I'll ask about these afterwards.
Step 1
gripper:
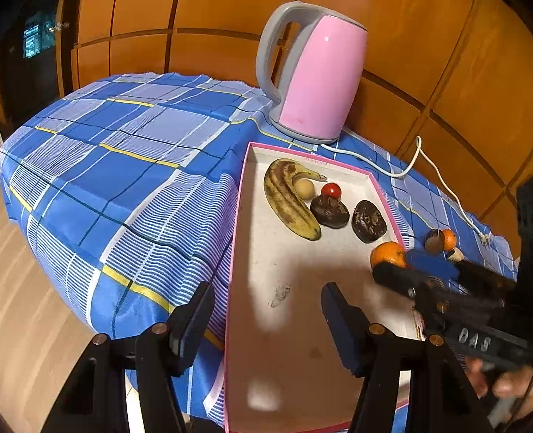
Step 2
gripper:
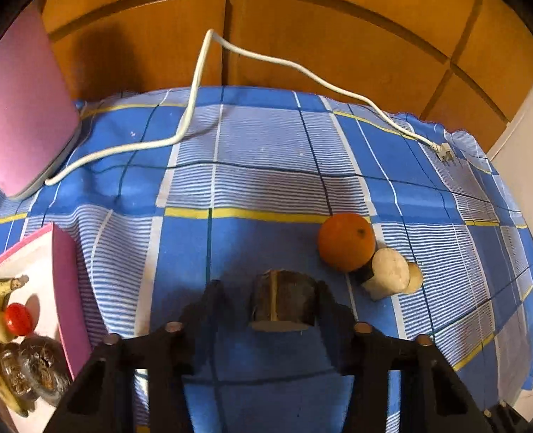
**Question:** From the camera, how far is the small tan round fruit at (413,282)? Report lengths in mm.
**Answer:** 124

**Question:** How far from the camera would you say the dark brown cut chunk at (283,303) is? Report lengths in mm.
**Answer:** 91

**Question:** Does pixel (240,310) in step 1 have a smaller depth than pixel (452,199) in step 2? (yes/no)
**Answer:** yes

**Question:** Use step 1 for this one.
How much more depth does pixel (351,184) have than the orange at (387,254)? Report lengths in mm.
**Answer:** 112

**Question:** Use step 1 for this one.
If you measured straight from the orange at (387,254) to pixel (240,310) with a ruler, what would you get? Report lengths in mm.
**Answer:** 150

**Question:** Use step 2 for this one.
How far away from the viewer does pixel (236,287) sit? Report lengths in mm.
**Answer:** 122

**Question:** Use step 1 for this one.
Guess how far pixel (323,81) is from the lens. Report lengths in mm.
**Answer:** 278

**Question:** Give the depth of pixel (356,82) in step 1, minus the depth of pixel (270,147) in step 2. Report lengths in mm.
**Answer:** 99

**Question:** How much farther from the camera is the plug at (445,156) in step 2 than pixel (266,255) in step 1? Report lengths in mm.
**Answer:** 59

